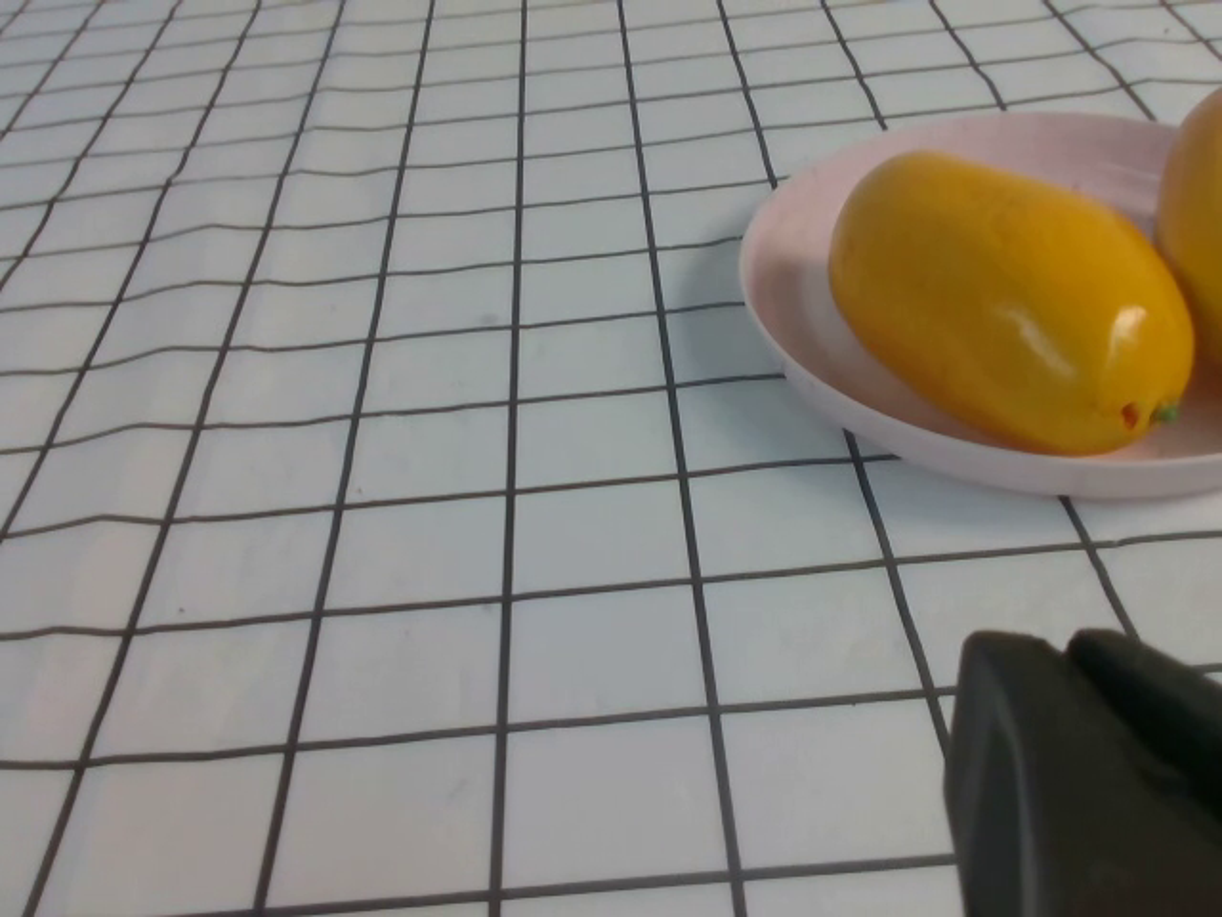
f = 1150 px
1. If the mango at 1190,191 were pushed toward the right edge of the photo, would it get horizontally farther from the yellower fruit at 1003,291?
yes
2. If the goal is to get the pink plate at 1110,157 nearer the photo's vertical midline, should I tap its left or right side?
right
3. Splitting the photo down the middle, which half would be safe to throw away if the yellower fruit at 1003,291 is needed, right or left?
left
